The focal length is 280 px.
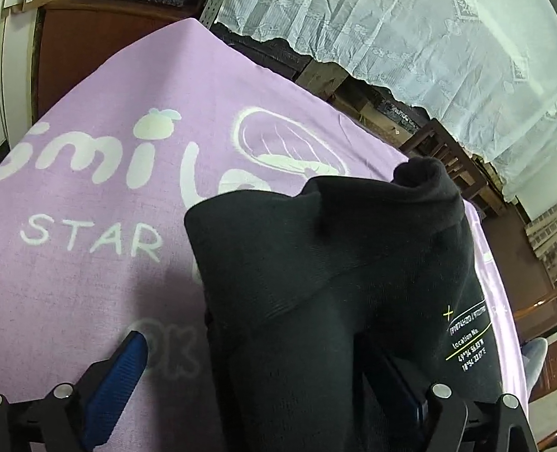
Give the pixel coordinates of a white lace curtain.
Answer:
(409, 40)

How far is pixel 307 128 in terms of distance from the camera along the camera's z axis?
1.142 feet

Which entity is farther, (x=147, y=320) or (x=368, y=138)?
(x=368, y=138)

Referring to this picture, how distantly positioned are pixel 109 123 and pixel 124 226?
93 mm

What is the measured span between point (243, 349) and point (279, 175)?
0.189 metres

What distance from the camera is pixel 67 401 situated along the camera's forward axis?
0.051 meters

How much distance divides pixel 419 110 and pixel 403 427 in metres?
1.247

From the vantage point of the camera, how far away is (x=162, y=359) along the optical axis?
0.109 metres

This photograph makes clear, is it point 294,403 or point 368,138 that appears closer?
point 294,403

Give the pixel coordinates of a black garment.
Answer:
[323, 292]

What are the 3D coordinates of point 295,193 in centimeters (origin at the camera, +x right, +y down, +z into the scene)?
(1.5, -2.8, 24.3)

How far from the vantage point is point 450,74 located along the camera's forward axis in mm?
848

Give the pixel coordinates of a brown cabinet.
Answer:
(69, 53)

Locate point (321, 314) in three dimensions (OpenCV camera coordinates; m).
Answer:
(0.015, 0.029, 0.089)

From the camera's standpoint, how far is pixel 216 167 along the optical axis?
0.205m

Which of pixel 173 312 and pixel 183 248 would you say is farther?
pixel 183 248

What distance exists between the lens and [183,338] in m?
0.121

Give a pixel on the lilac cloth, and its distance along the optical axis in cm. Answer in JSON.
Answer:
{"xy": [79, 202], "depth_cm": 12.8}

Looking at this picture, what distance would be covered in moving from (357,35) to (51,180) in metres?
0.977

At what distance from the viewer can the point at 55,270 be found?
0.335ft

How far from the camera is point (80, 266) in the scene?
0.111 m
